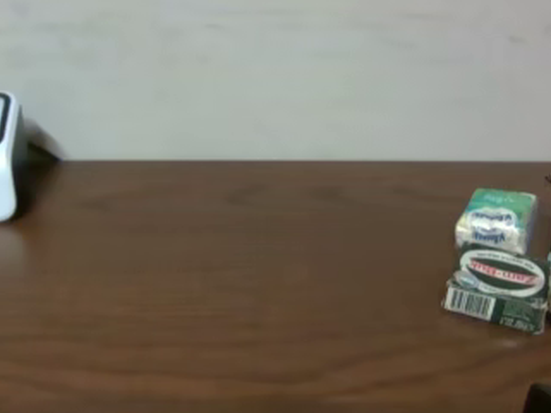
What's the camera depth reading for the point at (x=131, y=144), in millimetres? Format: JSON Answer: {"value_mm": 595}
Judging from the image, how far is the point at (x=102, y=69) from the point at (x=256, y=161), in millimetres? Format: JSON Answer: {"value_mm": 187}
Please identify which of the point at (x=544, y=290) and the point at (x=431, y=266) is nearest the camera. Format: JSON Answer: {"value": "point at (x=544, y=290)"}
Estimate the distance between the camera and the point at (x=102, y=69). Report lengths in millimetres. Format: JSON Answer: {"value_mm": 555}
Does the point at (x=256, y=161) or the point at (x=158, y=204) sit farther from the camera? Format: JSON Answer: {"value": "point at (x=256, y=161)"}
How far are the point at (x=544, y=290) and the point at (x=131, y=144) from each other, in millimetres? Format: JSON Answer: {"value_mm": 413}
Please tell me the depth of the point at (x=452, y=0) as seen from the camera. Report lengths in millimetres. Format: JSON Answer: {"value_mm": 552}
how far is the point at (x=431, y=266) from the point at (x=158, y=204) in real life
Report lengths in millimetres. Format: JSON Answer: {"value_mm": 246}
